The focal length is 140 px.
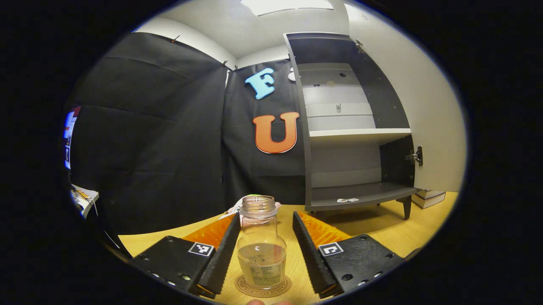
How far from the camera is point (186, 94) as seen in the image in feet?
2.28

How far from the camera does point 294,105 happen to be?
0.82 m

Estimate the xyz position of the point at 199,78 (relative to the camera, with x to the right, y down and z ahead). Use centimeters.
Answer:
(-52.5, -64.0, 75.3)

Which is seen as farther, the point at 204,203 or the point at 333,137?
the point at 204,203

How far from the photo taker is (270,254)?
0.10 meters

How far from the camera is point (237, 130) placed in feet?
2.94

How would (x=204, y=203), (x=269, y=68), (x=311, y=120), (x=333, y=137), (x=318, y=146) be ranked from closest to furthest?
(x=333, y=137) < (x=318, y=146) < (x=311, y=120) < (x=204, y=203) < (x=269, y=68)

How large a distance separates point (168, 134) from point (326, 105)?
0.88m

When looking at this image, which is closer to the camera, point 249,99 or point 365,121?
point 365,121

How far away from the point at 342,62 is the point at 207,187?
1.23 m

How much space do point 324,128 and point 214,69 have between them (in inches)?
40.36

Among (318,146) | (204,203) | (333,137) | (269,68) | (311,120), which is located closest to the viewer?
(333,137)

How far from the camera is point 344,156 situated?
0.51m

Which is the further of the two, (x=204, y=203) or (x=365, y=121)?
(x=204, y=203)

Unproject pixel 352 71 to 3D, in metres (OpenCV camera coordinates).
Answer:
(0.476, -0.541, 0.533)

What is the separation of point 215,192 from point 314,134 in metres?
0.77

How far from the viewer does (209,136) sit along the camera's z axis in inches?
32.87

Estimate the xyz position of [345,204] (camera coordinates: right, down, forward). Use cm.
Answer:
(17.7, 13.5, 26.3)

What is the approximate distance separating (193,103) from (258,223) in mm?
924

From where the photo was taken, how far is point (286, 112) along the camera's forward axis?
2.716 ft

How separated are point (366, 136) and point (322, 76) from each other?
0.52 metres

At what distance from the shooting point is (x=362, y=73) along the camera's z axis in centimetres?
44.1

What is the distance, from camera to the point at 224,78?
0.96 metres
